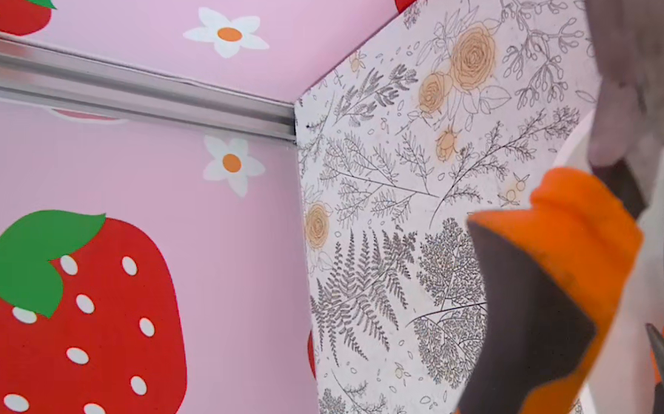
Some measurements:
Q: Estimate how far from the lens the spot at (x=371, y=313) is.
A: 39.0 cm
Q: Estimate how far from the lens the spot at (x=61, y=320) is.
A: 45.8 cm
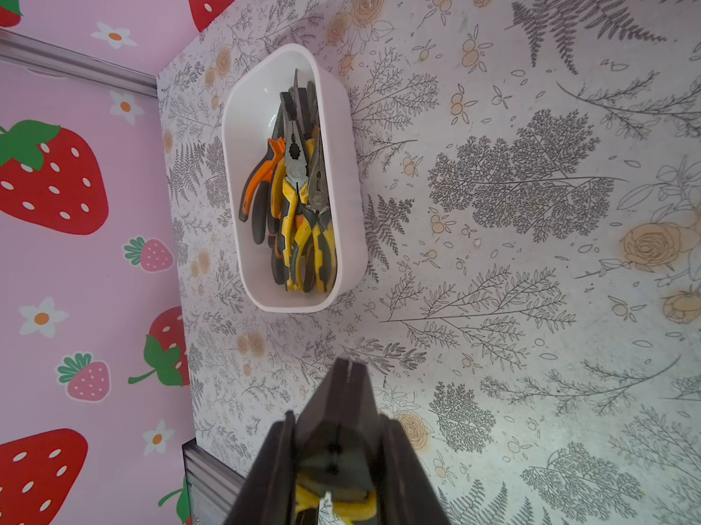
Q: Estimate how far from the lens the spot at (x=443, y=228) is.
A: 30.0 cm
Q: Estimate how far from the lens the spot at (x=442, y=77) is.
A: 28.7 cm
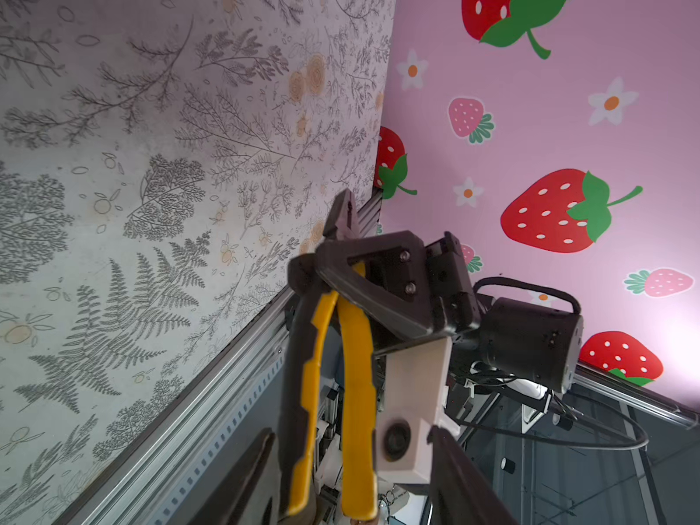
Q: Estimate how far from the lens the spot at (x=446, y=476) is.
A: 7.0 cm
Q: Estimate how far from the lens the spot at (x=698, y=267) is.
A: 49.2 cm
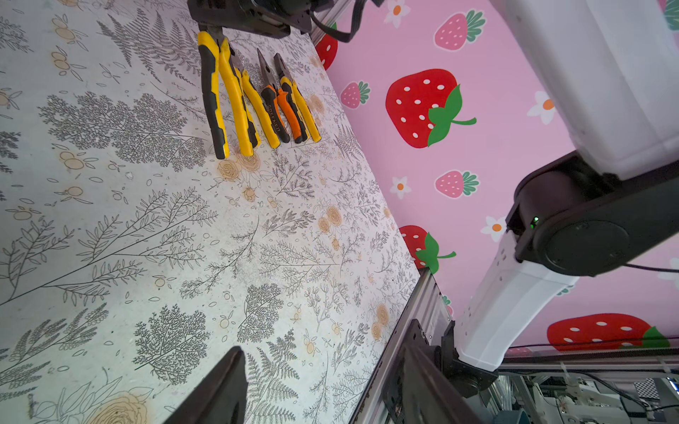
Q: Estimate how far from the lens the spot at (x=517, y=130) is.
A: 49.4 cm
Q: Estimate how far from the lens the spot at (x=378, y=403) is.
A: 34.7 cm
